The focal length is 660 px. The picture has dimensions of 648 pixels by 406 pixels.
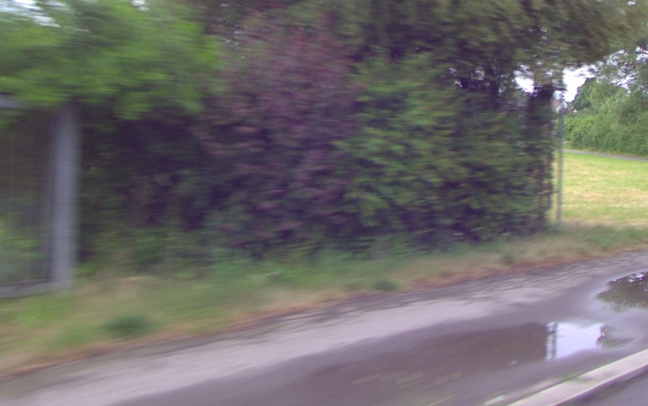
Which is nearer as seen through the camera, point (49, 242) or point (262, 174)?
point (49, 242)

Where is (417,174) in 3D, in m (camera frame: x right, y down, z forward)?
(1.06, -0.32, 7.38)

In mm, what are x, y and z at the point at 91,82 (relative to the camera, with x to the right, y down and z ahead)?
(-1973, -988, 5620)

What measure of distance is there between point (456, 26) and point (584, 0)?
2.16m

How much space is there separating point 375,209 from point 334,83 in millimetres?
1626

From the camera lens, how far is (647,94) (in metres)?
48.6

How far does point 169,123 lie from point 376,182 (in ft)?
7.71

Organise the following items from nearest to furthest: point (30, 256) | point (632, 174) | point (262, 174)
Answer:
point (30, 256), point (262, 174), point (632, 174)

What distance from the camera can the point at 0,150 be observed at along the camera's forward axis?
6285mm

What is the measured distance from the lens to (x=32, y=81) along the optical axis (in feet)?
18.2

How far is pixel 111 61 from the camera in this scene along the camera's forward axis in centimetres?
591

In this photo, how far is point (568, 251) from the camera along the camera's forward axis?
833 cm

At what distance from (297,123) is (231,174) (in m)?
0.95

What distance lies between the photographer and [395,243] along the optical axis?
7645 millimetres

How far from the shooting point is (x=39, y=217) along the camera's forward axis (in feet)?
19.4

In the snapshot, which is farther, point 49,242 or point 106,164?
point 106,164

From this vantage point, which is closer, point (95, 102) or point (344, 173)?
point (95, 102)

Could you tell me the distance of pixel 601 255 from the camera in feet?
27.0

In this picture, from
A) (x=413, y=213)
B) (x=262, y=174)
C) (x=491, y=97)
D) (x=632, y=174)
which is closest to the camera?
(x=262, y=174)

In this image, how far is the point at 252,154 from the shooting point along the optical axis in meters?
6.69

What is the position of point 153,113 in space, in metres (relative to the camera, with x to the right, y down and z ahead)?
(-1.62, -0.82, 6.28)

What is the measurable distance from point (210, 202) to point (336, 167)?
175 cm

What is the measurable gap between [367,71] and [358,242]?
1.90 metres
